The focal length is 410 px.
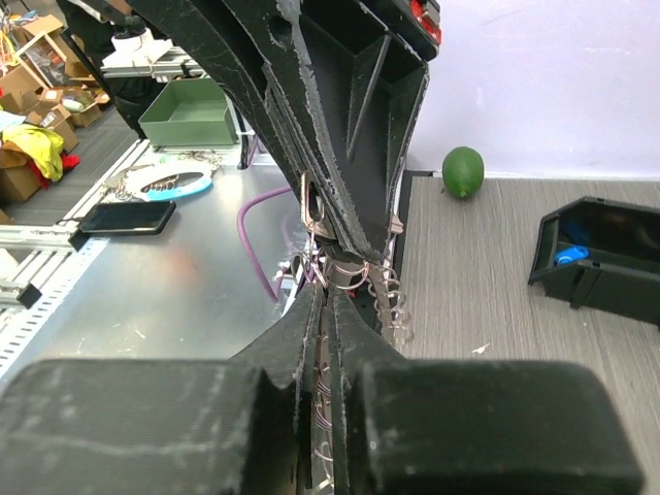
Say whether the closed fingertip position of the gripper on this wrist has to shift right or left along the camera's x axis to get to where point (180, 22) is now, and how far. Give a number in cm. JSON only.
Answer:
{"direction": "left", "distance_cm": 4.7}

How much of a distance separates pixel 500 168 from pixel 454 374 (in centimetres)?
77.1

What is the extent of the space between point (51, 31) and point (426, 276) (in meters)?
3.645

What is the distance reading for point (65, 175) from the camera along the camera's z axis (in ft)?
7.958

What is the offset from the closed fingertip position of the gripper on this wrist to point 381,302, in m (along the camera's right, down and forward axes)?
(0.023, 0.005, 0.015)

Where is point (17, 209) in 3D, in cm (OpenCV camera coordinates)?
(-175.8, -20.8, 223.2)

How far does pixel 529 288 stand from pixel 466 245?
0.329 feet

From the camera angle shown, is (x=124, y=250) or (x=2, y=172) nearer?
(x=124, y=250)

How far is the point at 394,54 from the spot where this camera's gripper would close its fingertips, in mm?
94

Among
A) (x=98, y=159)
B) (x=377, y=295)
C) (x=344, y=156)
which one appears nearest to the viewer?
(x=344, y=156)

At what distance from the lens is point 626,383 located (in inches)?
16.07

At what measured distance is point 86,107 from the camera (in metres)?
2.831

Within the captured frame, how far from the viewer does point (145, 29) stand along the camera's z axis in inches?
45.97

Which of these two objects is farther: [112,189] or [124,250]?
[112,189]

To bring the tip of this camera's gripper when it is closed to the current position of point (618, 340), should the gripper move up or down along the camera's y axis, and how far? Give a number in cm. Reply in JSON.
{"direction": "down", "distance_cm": 8.6}

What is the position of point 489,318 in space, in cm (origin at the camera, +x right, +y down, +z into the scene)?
(18.9, 8.5, 48.1)

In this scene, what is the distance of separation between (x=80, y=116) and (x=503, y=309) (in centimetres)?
319.6

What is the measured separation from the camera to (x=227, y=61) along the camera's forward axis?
0.137 meters

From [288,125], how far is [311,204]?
2.8cm

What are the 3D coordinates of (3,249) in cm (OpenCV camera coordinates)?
(-55.1, 0.3, 67.1)

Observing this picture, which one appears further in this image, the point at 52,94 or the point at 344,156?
the point at 52,94

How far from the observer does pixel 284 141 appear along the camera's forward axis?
142 mm

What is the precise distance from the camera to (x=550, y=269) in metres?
0.457

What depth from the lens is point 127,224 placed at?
0.663 meters

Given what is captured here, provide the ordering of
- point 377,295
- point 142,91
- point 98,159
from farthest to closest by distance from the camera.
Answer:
point 98,159 > point 142,91 > point 377,295

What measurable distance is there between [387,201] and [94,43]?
5.055 ft

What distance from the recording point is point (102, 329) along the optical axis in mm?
536
